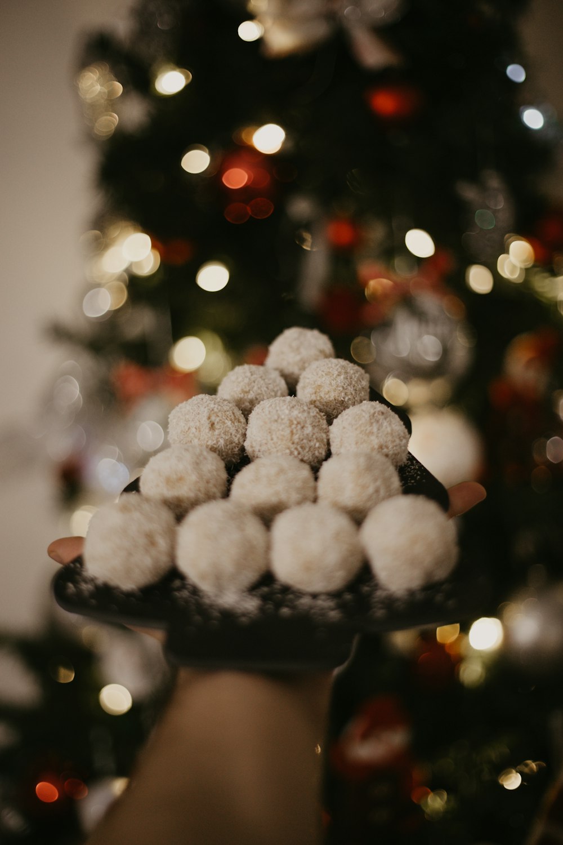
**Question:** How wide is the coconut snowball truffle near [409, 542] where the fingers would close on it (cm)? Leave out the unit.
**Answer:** 3.5

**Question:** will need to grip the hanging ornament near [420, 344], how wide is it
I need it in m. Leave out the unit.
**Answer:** 0.069

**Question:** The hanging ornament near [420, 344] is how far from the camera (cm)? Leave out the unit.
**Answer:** 42.9

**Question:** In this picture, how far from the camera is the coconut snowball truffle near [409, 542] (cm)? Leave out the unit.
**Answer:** 24.7

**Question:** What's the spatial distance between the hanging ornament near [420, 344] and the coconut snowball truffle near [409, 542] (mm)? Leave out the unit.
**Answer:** 207

